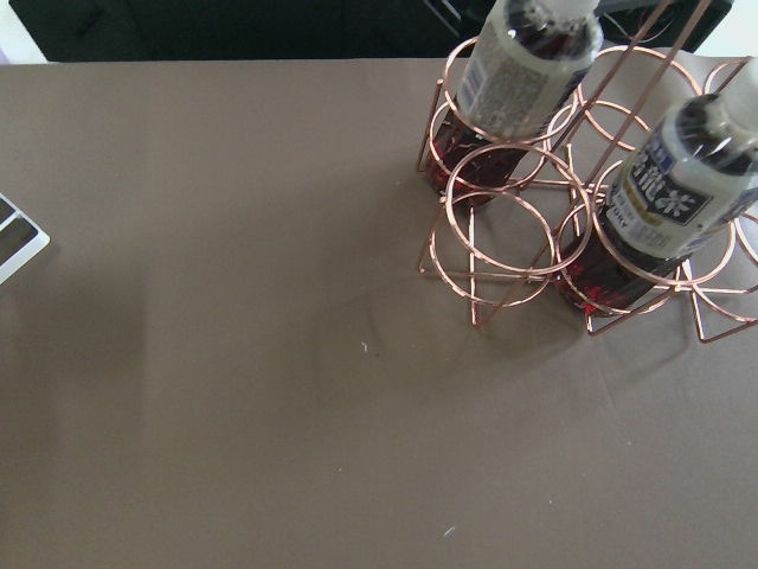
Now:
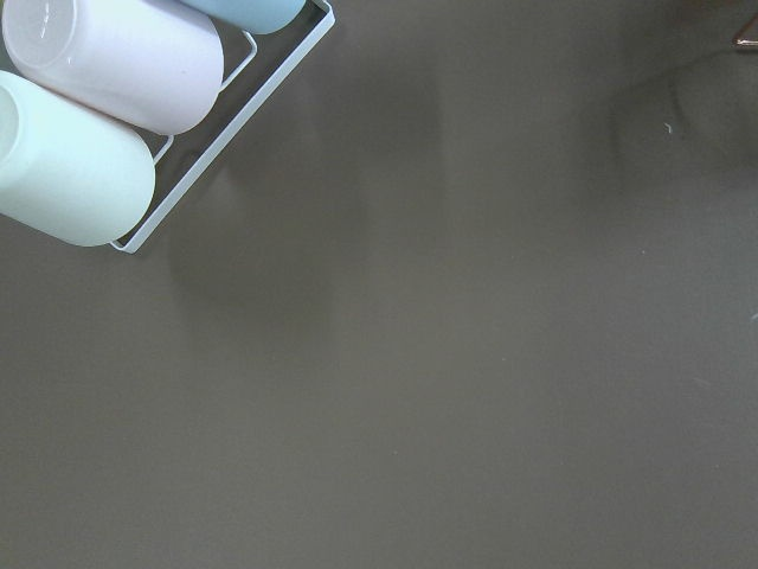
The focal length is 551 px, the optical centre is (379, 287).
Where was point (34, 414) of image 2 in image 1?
out of view
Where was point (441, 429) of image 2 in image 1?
out of view
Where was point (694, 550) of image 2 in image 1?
out of view
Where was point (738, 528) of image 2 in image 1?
out of view
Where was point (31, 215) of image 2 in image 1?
out of view
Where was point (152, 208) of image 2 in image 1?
out of view
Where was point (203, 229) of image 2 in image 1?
out of view
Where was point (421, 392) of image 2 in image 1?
out of view
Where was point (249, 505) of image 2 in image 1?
out of view
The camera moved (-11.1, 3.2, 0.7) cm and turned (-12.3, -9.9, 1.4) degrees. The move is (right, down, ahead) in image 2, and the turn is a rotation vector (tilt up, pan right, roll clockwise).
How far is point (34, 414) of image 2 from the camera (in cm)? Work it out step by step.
Match in image 1: out of view, so can't triangulate
Depth by eye: about 39.0 cm
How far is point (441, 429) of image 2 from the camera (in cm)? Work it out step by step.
Match in image 1: out of view, so can't triangulate
Depth by eye: about 36.6 cm
